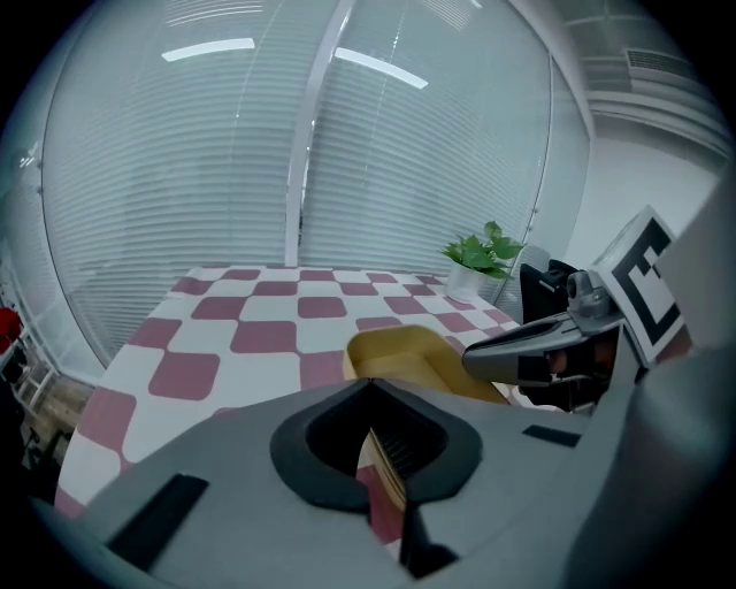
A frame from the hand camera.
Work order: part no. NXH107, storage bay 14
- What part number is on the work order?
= NXH107
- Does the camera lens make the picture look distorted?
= Yes, it is a wide fisheye view with curved lines and dark corners.
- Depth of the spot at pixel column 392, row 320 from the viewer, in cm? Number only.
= 30.0
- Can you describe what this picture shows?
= A gripper is held over a table with a checkered cloth, with a yellow container and a potted plant on it and glass panels with blinds behind.
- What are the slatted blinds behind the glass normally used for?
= Blocking light and giving privacy
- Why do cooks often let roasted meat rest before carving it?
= Resting helps the meat hold on to more of its juices when it is cut.
